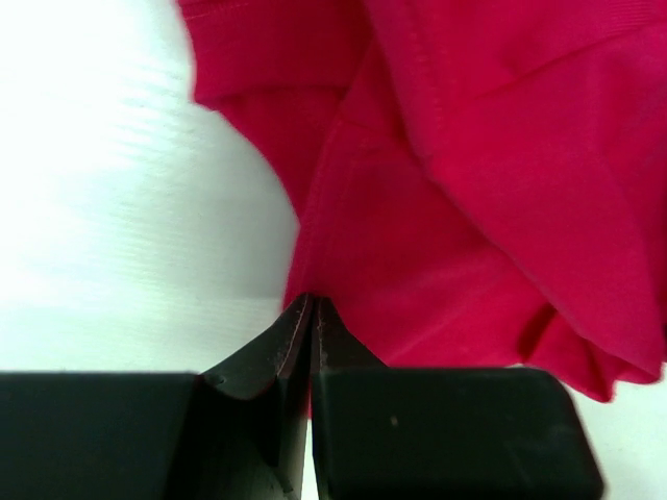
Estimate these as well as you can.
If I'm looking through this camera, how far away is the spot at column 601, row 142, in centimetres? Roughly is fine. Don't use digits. twelve centimetres
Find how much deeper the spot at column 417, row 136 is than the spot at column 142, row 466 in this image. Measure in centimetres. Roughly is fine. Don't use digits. eight centimetres
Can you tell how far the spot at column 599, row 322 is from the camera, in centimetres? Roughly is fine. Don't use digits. fourteen centimetres
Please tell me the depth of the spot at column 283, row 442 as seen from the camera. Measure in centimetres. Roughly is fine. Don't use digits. six centimetres
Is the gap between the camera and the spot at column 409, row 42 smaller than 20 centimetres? yep
